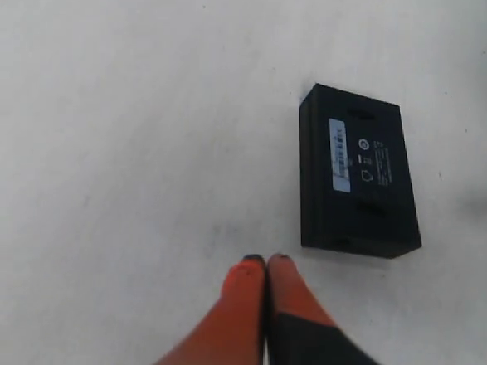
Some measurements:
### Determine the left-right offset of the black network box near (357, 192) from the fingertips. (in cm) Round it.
4 cm right.

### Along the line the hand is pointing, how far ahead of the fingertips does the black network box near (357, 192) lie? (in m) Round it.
0.08 m.

